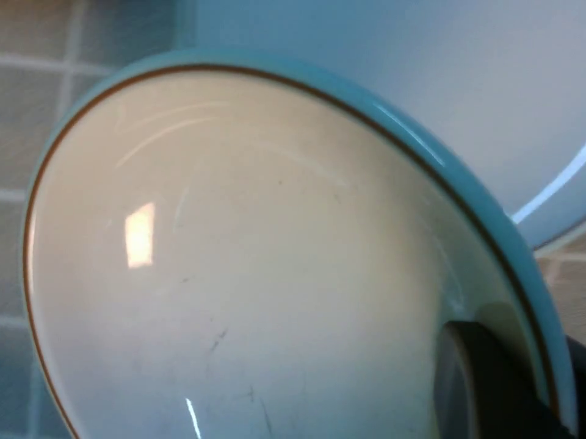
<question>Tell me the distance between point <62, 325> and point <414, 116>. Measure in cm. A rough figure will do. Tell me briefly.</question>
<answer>The distance is about 13 centimeters.</answer>
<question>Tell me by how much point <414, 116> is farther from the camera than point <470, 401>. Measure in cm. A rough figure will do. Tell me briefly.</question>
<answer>Point <414, 116> is farther by 10 centimeters.</answer>
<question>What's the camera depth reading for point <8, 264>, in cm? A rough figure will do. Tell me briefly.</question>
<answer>Somewhere near 21 centimeters.</answer>
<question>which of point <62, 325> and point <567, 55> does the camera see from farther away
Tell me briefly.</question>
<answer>Point <567, 55> is farther.</answer>
